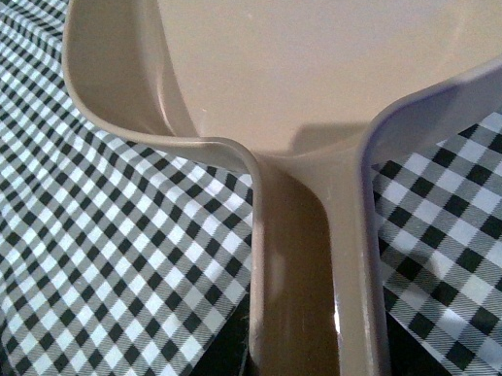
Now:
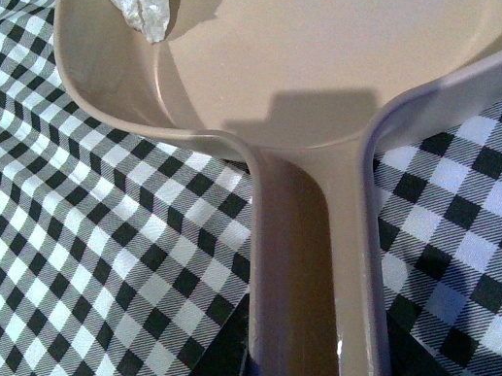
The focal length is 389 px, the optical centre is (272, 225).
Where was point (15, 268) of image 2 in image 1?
[154, 257]
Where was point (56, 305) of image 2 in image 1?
[191, 289]
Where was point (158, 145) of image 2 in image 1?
hidden
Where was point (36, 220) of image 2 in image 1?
[175, 220]
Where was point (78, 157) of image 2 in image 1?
[213, 175]
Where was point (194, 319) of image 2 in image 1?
hidden
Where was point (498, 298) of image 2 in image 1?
out of view
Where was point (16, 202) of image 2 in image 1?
[158, 205]
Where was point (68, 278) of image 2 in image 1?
[202, 269]
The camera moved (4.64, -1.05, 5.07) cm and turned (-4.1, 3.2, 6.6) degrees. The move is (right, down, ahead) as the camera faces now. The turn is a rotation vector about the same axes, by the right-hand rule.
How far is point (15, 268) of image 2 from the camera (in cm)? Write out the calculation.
In image 1: (154, 257)
Lens distortion: small
With the camera's turn undone = (154, 257) rotated by (4.1, -3.2, -6.6) degrees = (133, 244)
Parallax in x = 133 - 15 = 118 px
Pixels from centre = 133 - 272 = -139 px
Depth = (focal length * move right - pixels from centre * move ahead) / parallax = (389 * 4.64 - (-139) * 5.07) / 118 = (1804.96 - (-704.73)) / 118 = 2509.69 / 118 = 21.3 cm
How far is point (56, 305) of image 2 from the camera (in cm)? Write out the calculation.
In image 1: (191, 289)
Lens distortion: small
With the camera's turn undone = (191, 289) rotated by (4.1, -3.2, -6.6) degrees = (175, 272)
Parallax in x = 175 - 56 = 119 px
Pixels from centre = 175 - 272 = -97 px
Depth = (focal length * move right - pixels from centre * move ahead) / parallax = (389 * 4.64 - (-97) * 5.07) / 119 = (1804.96 - (-491.79)) / 119 = 2296.75 / 119 = 19.3 cm
